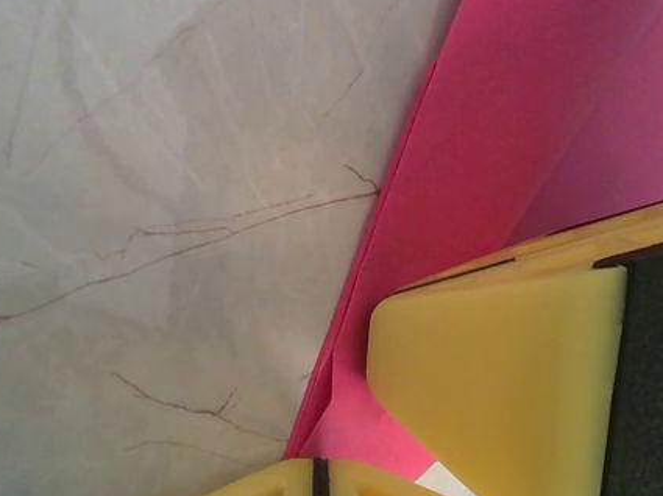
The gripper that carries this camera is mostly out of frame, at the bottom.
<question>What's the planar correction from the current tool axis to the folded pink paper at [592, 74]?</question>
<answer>Right 2.1 in; up 2.1 in</answer>
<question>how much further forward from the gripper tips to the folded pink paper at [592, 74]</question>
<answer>About 2.3 in</answer>
